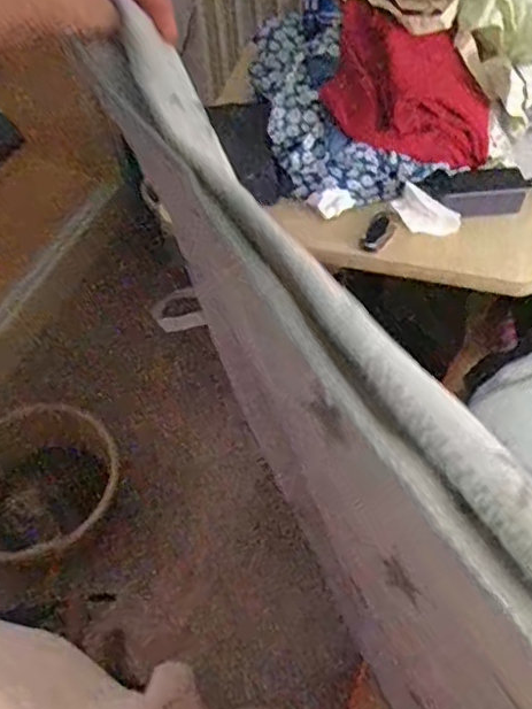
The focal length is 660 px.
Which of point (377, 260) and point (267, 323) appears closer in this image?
point (267, 323)

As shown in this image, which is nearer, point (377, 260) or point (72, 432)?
point (72, 432)

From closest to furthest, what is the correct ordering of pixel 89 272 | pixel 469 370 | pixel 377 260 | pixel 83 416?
pixel 89 272, pixel 83 416, pixel 377 260, pixel 469 370

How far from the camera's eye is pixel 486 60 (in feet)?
3.21

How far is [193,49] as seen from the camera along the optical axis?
1574mm

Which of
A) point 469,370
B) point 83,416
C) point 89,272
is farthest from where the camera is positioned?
point 469,370

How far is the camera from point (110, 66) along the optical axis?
44.0 centimetres

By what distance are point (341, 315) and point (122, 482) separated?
1.165 ft

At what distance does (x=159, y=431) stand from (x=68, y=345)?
0.12 meters

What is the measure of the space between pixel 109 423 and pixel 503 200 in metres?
0.69

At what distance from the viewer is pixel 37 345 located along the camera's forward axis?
50.2 cm

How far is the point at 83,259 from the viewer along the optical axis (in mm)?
487

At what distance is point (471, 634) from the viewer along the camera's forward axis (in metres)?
0.63

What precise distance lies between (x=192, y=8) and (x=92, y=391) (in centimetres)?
125.6

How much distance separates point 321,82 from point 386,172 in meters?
0.17

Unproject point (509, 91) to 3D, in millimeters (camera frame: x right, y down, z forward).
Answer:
(362, -391, 967)

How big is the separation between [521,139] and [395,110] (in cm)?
23.1

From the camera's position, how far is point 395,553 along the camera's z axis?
25.97 inches

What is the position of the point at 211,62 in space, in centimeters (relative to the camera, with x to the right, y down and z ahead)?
(-13.0, -71.0, 162.0)

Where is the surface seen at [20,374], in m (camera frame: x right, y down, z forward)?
(-0.183, 0.014, 0.506)

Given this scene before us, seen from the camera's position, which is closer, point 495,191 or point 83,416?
point 83,416

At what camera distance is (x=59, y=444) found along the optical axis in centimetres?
54.9

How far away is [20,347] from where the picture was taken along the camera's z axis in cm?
50.0
